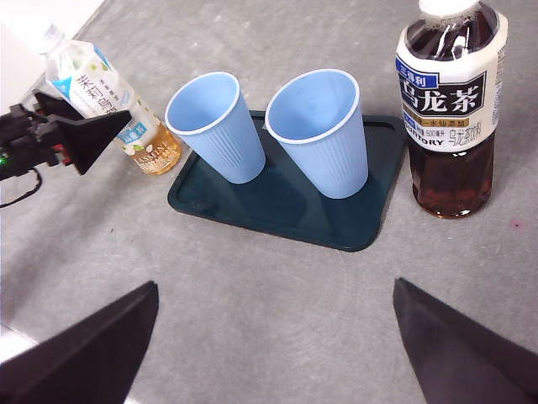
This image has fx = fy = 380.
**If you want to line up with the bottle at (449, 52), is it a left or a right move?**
Right

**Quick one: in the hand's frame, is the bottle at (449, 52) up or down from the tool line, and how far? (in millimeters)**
Up 72 mm

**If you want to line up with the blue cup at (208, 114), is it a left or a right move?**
Left

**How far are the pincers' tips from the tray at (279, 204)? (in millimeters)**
291 mm

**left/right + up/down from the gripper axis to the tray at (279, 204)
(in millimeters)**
Right 4 mm and down 81 mm

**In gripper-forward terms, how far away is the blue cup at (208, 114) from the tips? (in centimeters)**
32.5 cm

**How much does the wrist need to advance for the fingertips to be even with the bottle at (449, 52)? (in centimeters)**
12.0 cm

